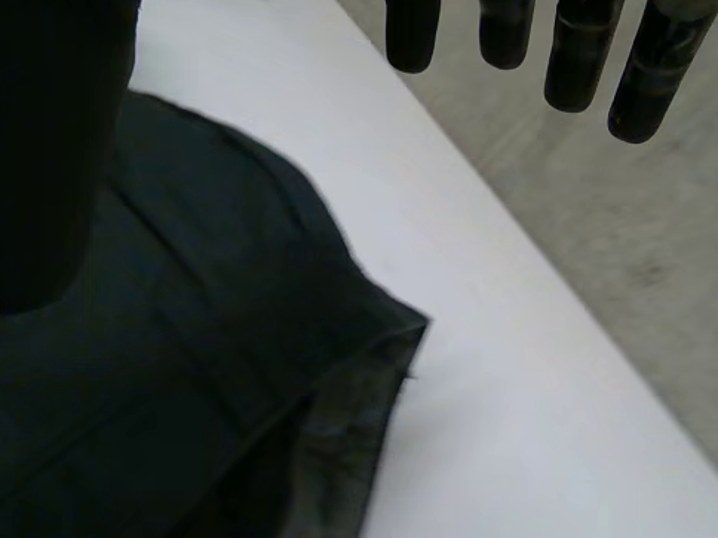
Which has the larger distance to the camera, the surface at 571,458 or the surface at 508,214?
surface at 508,214
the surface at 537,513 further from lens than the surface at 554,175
No
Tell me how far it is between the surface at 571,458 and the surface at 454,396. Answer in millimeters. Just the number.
105
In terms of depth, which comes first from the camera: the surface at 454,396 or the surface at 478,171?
surface at 454,396
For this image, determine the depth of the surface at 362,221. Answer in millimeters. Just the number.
448
